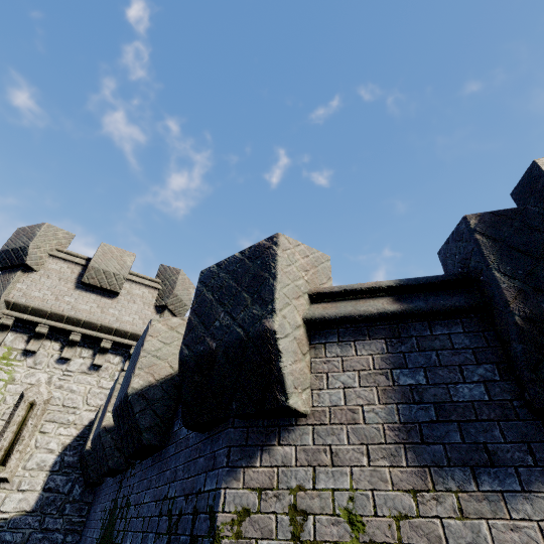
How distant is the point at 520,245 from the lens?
2.88 m

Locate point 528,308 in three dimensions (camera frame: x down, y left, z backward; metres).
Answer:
(0.29, -2.07, -2.53)

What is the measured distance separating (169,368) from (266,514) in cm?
322

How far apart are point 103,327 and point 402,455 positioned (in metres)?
11.8

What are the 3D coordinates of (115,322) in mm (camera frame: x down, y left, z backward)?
(1850, 5729, -12232)

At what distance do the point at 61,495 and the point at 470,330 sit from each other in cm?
1170

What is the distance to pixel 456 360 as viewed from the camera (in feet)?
9.40

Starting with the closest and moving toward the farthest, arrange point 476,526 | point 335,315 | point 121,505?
point 476,526
point 335,315
point 121,505

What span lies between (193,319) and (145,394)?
6.45 feet

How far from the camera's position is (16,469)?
947 cm

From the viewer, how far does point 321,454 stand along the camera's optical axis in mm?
2722

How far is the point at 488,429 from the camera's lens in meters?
2.51

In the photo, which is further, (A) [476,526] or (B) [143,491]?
(B) [143,491]

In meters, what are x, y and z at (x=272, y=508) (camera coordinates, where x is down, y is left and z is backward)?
(1.82, -0.01, -2.60)

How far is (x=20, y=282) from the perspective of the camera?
11.4 m

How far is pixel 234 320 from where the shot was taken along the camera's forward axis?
11.0 feet

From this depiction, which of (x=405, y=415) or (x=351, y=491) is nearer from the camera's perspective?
(x=351, y=491)

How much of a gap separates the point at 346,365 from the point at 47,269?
1258 cm

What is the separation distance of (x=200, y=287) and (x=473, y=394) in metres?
3.07

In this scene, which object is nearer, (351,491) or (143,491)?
(351,491)

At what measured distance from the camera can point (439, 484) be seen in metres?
2.40

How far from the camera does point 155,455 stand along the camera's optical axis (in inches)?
201

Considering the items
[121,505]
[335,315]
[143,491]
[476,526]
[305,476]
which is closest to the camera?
[476,526]
